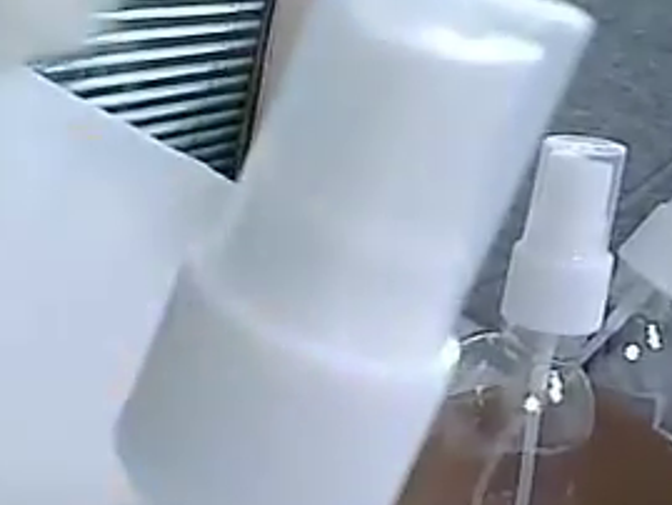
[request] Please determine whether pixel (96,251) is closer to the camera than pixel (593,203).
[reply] No
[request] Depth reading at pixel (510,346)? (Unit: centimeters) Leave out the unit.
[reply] 25.8
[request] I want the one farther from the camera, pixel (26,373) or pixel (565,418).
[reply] pixel (26,373)
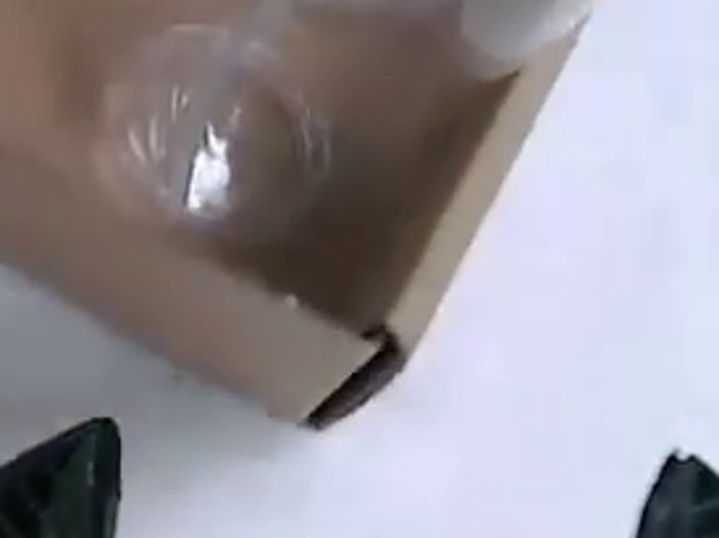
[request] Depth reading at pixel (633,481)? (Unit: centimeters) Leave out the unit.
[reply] 20.4
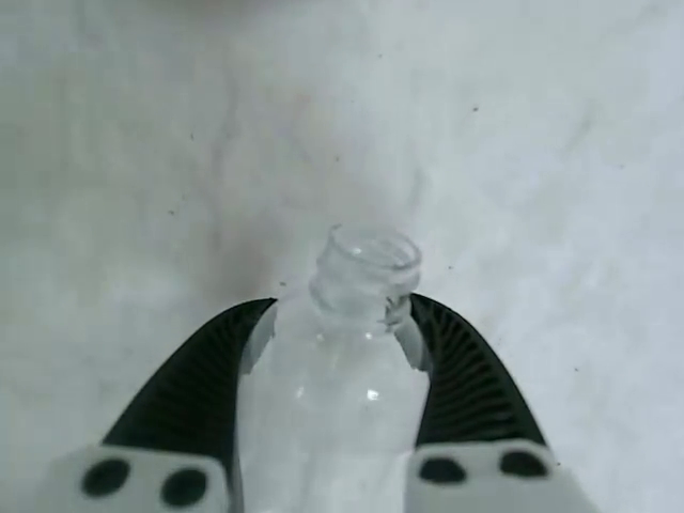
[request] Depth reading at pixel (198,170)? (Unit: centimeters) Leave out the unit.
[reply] 13.7
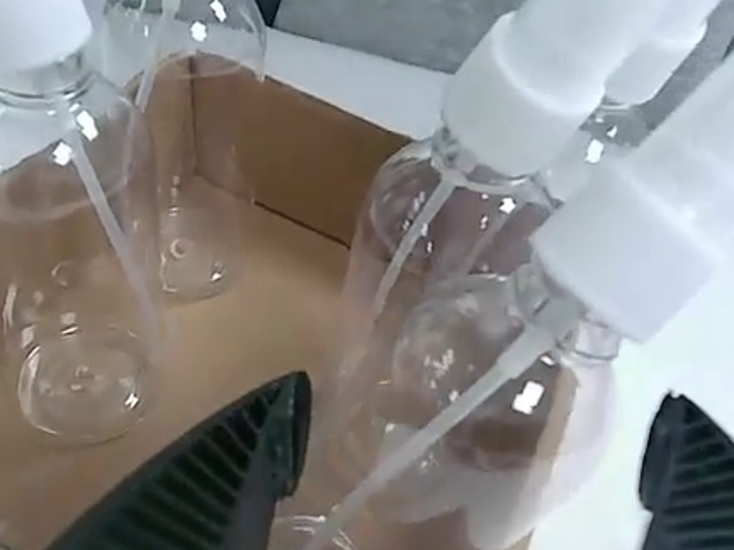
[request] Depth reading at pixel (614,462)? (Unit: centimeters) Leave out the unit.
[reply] 23.4
